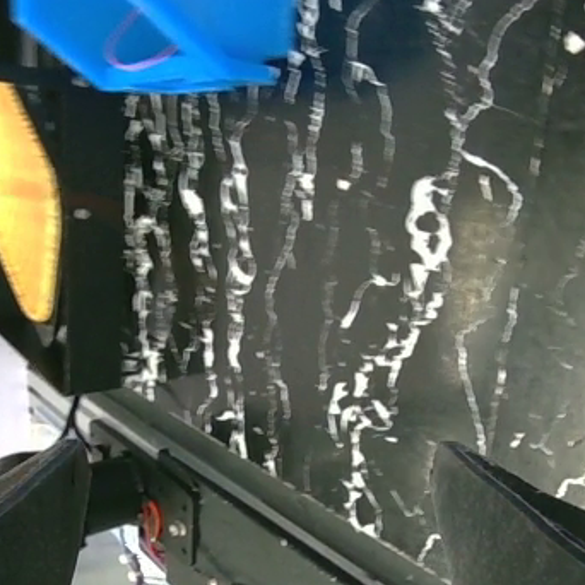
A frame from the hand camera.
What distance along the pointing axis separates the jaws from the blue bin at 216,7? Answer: Estimated 27.8 centimeters.
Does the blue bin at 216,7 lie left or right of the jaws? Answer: It's left for the blue bin at 216,7.
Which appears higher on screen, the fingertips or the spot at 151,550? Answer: In the picture, the fingertips appear higher than the spot at 151,550.
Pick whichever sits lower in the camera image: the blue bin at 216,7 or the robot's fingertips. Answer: The robot's fingertips are lower in the camera image.
